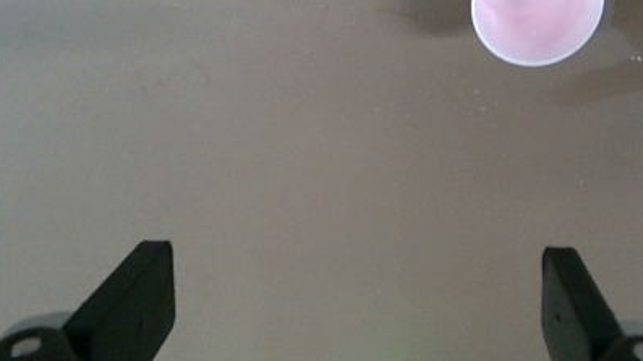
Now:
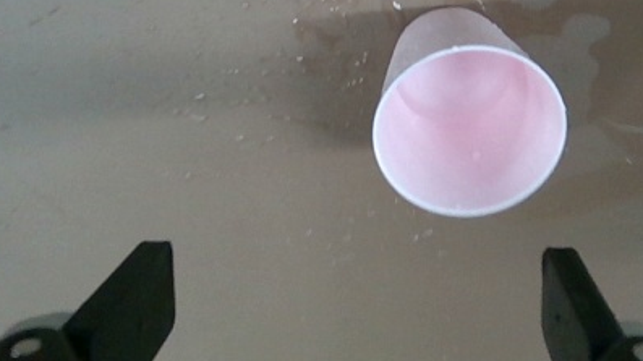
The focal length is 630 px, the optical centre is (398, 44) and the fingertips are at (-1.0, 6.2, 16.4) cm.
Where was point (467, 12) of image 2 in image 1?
out of view
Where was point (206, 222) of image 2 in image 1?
[316, 91]
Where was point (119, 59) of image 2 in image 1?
out of view
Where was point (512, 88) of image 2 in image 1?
out of view
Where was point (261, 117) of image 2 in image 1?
[368, 8]
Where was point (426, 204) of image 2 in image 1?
[502, 56]
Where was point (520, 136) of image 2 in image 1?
[567, 19]
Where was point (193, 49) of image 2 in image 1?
out of view
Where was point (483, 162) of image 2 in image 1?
[538, 38]
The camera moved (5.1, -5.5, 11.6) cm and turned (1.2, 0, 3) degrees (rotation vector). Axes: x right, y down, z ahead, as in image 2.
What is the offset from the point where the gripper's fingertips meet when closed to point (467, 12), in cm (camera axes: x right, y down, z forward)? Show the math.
Same point in image 1: out of view, so can't triangulate
Depth by eye ≈ 31.3 cm
Right of the camera = (x − centre x) × depth ÷ focal length = (467 − 398) × 31.3 ÷ 630 = 3.4 cm
Down from the camera = (y − centre y) × depth ÷ focal length = (12 − 44) × 31.3 ÷ 630 = -1.6 cm
From the fingertips = (right, down, depth) − fingertips = (3.4, -1.6, 31.3) − (-1.0, 6.2, 16.4) = (4.4, -7.8, 14.9) cm
Between the fingers? no
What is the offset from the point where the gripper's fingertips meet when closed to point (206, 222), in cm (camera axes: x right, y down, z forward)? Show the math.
Same point in image 1: (316, 91)
Lens distortion: small
Without the rotation = (316, 91) rotated by (-1.2, 0, -3) degrees = (319, 109)
Disparity in x = 319 − 206 = 113 px
Pixels from centre = 319 − 398 = -79 px
Depth = (focal length × move right − pixels from centre × move ahead) ÷ disparity = (630 × 5.1 − (-79) × 11.6) ÷ 113 = (3213 − (-916.4)) ÷ 113 = 4129.4 ÷ 113 = 36.5 cm
Right of the camera = (x − centre x) × depth ÷ focal length = (206 − 398) × 36.5 ÷ 630 = -11.1 cm
Down from the camera = (y − centre y) × depth ÷ focal length = (222 − 44) × 36.5 ÷ 630 = 10.3 cm
From the fingertips = (right, down, depth) − fingertips = (-11.1, 10.3, 36.5) − (-1.0, 6.2, 16.4) = (-10.1, 4.1, 20.1) cm
Between the fingers? no
